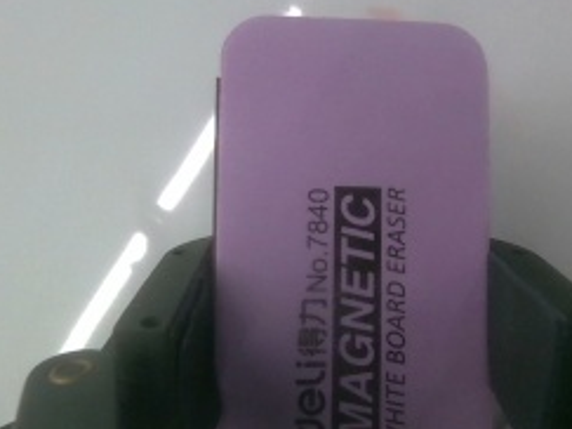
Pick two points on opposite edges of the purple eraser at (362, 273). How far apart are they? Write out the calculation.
Actual size ≈ 4.4 cm
Endpoints: (217, 273), (483, 273)
Apparent size = 483 - 217 = 266 px
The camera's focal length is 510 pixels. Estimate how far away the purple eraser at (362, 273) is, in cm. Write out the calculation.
Distance = focal length × actual size / apparent size = 510 × 4.4 / 266 = 8.4 cm
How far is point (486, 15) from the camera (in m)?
0.126
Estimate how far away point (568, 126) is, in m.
0.124
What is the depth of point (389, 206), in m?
0.085
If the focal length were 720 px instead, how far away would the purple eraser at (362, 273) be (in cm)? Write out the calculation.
Distance = focal length × actual size / apparent size = 720 × 4.4 / 266 = 11.9 cm
